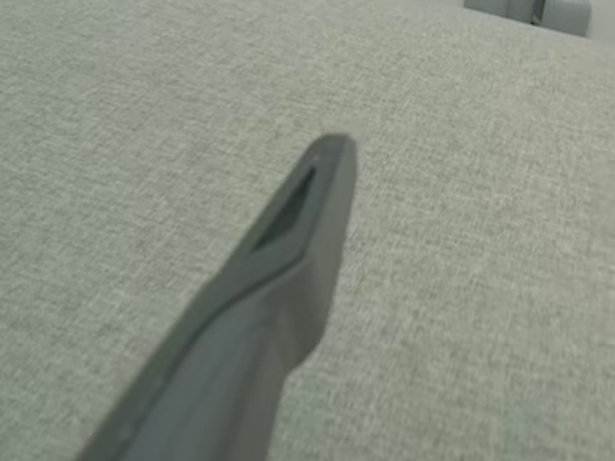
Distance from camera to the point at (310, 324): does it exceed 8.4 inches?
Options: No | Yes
No
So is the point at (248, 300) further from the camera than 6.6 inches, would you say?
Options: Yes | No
No
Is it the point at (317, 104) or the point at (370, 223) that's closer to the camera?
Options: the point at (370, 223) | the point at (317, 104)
the point at (370, 223)
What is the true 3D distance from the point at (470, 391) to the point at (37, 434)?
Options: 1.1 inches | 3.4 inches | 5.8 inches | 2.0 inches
3.4 inches
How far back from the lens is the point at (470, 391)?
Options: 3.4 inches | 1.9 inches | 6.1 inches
6.1 inches
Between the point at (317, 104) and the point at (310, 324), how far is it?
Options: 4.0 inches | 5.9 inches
5.9 inches
